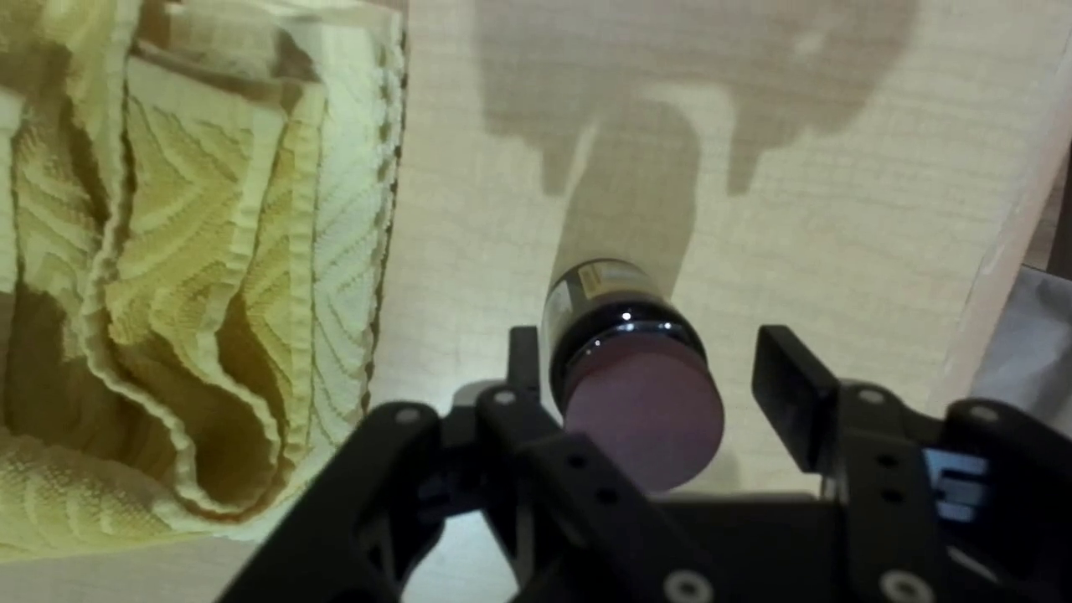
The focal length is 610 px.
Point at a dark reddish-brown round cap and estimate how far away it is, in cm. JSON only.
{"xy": [638, 392], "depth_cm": 14.6}
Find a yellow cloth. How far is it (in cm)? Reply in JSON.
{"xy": [165, 157], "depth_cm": 17.6}
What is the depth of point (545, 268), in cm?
23.5
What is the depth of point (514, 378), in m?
0.13
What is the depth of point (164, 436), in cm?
20.3
